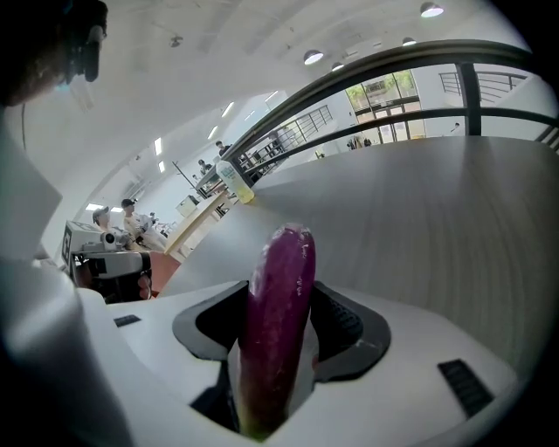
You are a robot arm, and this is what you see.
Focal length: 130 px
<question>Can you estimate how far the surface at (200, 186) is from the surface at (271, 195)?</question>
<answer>About 194.2 centimeters</answer>
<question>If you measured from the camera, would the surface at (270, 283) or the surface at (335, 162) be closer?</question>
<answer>The surface at (270, 283)</answer>
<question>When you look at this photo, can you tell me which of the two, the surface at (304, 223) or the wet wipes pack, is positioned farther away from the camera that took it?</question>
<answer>I can't see the wet wipes pack here.</answer>
